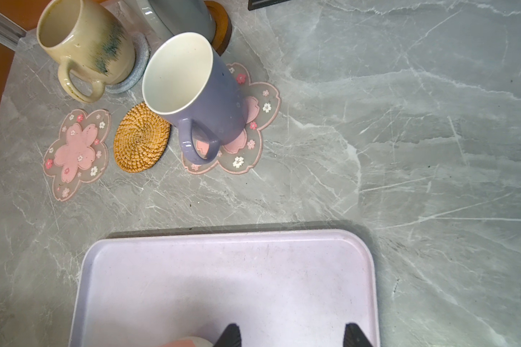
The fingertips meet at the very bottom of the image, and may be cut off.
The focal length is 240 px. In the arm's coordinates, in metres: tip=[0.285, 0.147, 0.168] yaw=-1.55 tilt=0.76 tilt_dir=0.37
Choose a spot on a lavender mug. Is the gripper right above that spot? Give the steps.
Lavender mug: at (212, 120)
Going straight down, the gripper lands at: (341, 293)
Gap right in the picture ≈ -0.123 m
Gap up in the picture ≈ 0.166 m
Picture right, in the arm's axes = (cos(yaw), sin(yaw)) = (cos(-1.55), sin(-1.55)) = (0.021, -1.000)
Picture up, in the arm's axes = (-sin(yaw), cos(yaw)) = (1.000, 0.021)
Move = gap right × picture right + gap up × picture up = -0.123 × (0.021, -1.000) + 0.166 × (1.000, 0.021) = (0.163, 0.126) m
Goal = tip + move = (0.285, 0.147) + (0.163, 0.126) = (0.448, 0.273) m
Length of the move = √(0.163² + 0.126²) = 0.206 m
Lined up (within 0.02 m)? 0.206 ≥ 0.02, so no
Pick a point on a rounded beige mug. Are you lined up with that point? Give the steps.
Rounded beige mug: at (83, 37)
Going straight down, the gripper lands at: (341, 293)
Gap right in the picture ≈ -0.310 m
Gap up in the picture ≈ 0.294 m
Picture right, in the arm's axes = (cos(yaw), sin(yaw)) = (cos(-1.55), sin(-1.55)) = (0.021, -1.000)
Picture up, in the arm's axes = (-sin(yaw), cos(yaw)) = (1.000, 0.021)
Move = gap right × picture right + gap up × picture up = -0.310 × (0.021, -1.000) + 0.294 × (1.000, 0.021) = (0.287, 0.316) m
Goal = tip + move = (0.285, 0.147) + (0.287, 0.316) = (0.572, 0.463) m
Length of the move = √(0.287² + 0.316²) = 0.427 m
Lined up (within 0.02 m)? 0.427 ≥ 0.02, so no
